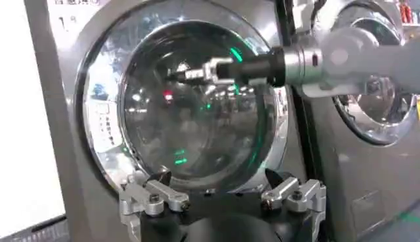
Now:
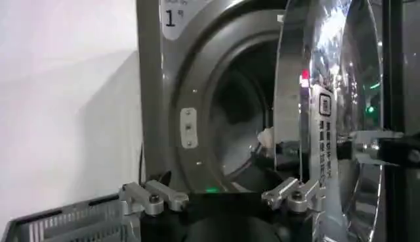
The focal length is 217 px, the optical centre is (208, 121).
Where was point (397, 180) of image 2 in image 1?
[314, 150]
